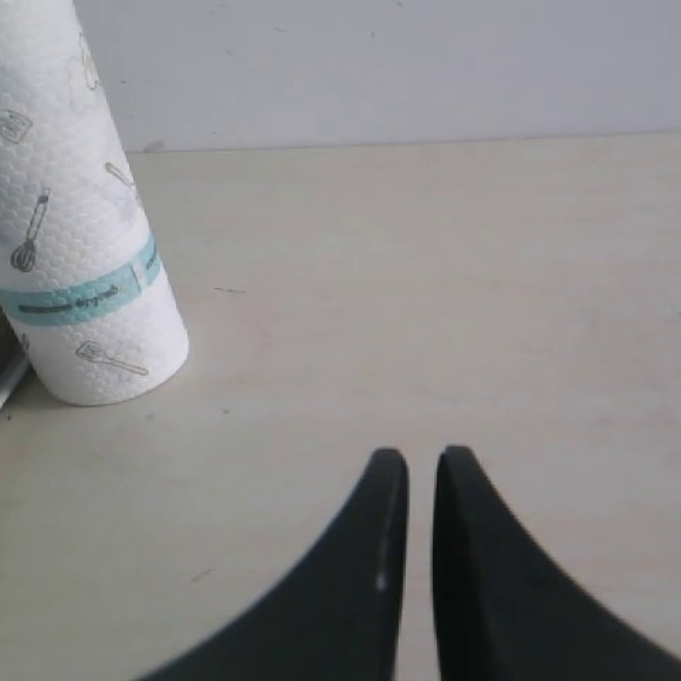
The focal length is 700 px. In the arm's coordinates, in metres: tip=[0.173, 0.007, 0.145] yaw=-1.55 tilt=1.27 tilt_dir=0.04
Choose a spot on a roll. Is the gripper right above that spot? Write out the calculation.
Roll: at (68, 256)
Where the gripper would land: below the image
Error right in the image ~ -0.170 m
Error up in the image ~ 0.204 m
Image right, in the arm's axes = (cos(yaw), sin(yaw)) = (cos(-1.55), sin(-1.55)) = (0.021, -1.000)
Image up, in the arm's axes = (-sin(yaw), cos(yaw)) = (1.000, 0.021)
Move = error right * image right + error up * image up = -0.170 * (0.021, -1.000) + 0.204 * (1.000, 0.021) = (0.200, 0.174) m
Target = tip + move = (0.173, 0.007) + (0.200, 0.174) = (0.373, 0.181) m
Length of the move = sqrt(0.200**2 + 0.174**2) = 0.265 m
Lined up (within 0.02 m)? 0.265 >= 0.02, so no
